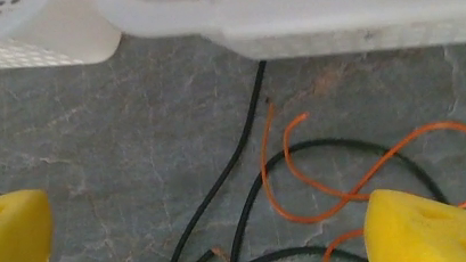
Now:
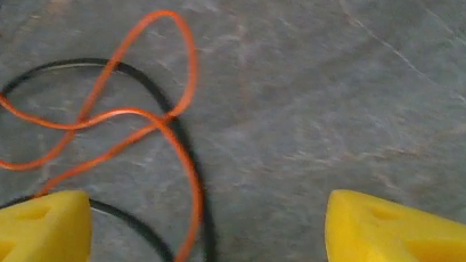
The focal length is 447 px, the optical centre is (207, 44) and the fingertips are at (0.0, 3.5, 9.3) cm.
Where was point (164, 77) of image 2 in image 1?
[434, 171]
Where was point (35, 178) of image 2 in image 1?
[311, 231]
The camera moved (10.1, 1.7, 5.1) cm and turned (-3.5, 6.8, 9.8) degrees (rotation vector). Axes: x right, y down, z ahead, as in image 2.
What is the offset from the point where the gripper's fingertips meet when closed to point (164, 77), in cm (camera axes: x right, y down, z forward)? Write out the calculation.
In image 1: (434, 171)
Lens distortion: small
Corrected for the turn = (434, 171) rotated by (3.5, -6.8, -9.8) degrees = (383, 103)
Shift in x = 383 − 164 = 219 px
Pixels from centre = 383 − 207 = 176 px
Depth = (focal length × move right − pixels from centre × move ahead) ÷ shift = (447 × 10.1 − 176 × 5.1) ÷ 219 = (4514.7 − 897.6) ÷ 219 = 3617.1 ÷ 219 = 16.5 cm
Right of the camera = (x − centre x) × depth ÷ focal length = (164 − 207) × 16.5 ÷ 447 = -1.6 cm
Down from the camera = (y − centre y) × depth ÷ focal length = (77 − 44) × 16.5 ÷ 447 = 1.2 cm
From the fingertips = (right, down, depth) − fingertips = (-1.6, 1.2, 16.5) − (0.0, 3.5, 9.3) = (-1.6, -2.3, 7.2) cm
Would closing now pinch that exact spot? no
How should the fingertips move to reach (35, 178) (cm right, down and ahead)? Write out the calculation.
In image 1: (311, 231)
Lens distortion: small
Corrected for the turn = (311, 231) rotated by (3.5, -6.8, -9.8) degrees = (281, 181)
Shift in x = 281 − 35 = 246 px
Pixels from centre = 281 − 207 = 74 px
Depth = (focal length × move right − pixels from centre × move ahead) ÷ shift = (447 × 10.1 − 74 × 5.1) ÷ 246 = (4514.7 − 377.4) ÷ 246 = 4137.3 ÷ 246 = 16.8 cm
Right of the camera = (x − centre x) × depth ÷ focal length = (35 − 207) × 16.8 ÷ 447 = -6.5 cm
Down from the camera = (y − centre y) × depth ÷ focal length = (178 − 44) × 16.8 ÷ 447 = 5.0 cm
From the fingertips = (right, down, depth) − fingertips = (-6.5, 5.0, 16.8) − (0.0, 3.5, 9.3) = (-6.5, 1.5, 7.5) cm
Would closing now pinch that exact spot? no
